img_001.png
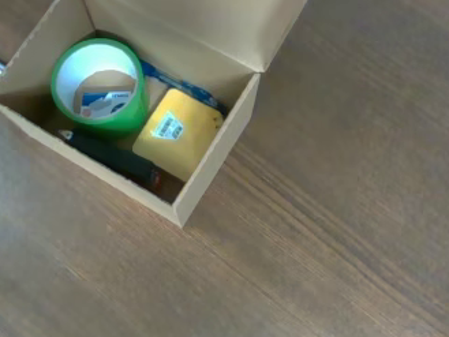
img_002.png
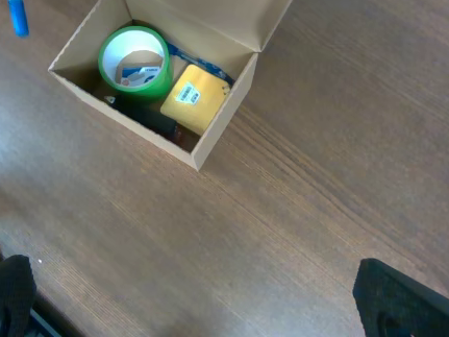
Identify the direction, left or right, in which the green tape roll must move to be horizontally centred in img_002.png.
Right

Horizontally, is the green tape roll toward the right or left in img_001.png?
Left

